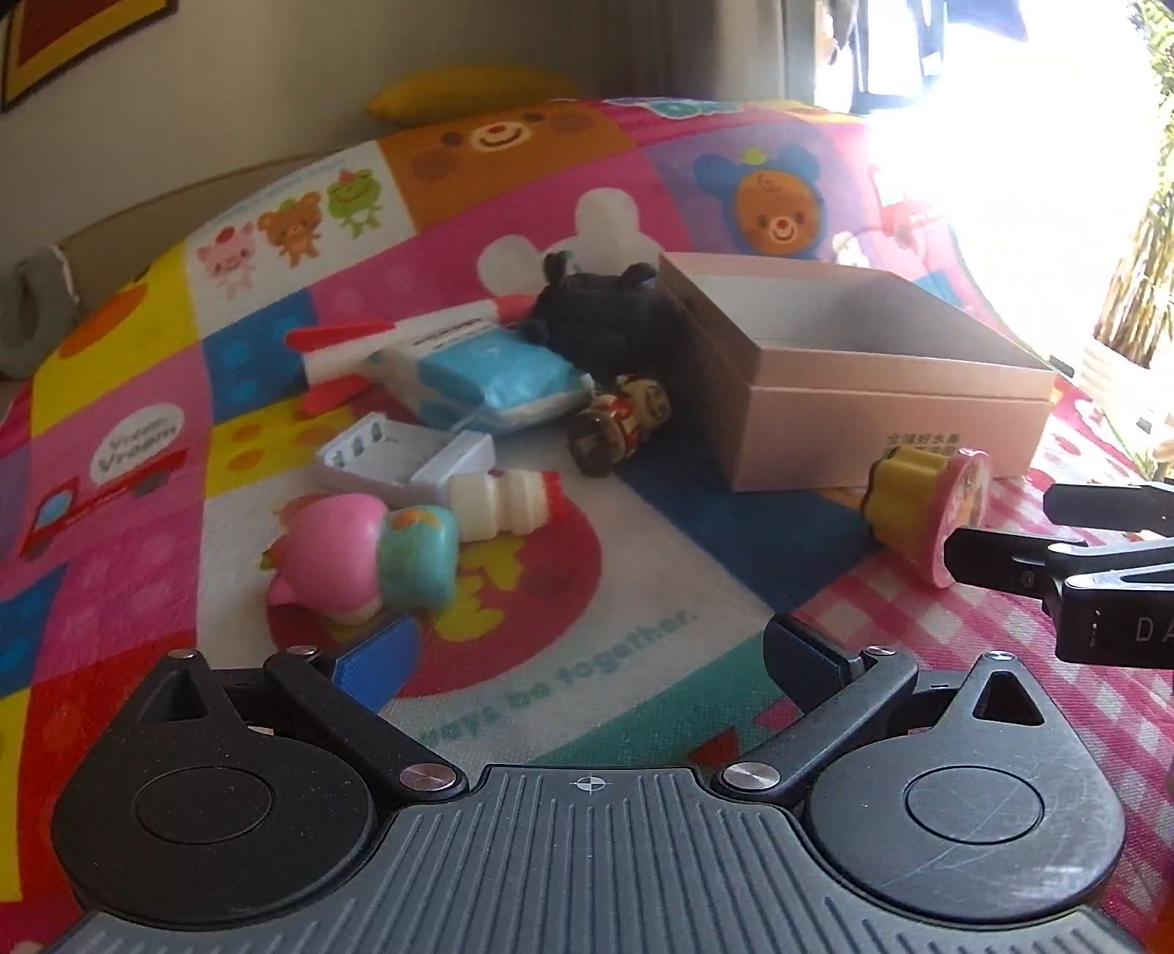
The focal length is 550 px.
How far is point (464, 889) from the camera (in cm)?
4.2
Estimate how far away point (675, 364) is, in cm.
28.8
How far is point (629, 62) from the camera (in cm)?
81.8
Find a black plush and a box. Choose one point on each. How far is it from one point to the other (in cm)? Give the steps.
Black plush: at (613, 326), depth ≈ 27.2 cm
Box: at (817, 365), depth ≈ 20.8 cm
Difference in the image plane ≈ 8.7 cm
Depth difference = 27.2 - 20.8 = 6.4 cm
Total distance = √(difference in the image plane² + depth difference²) = √(8.7² + 6.4²) = 10.8 cm
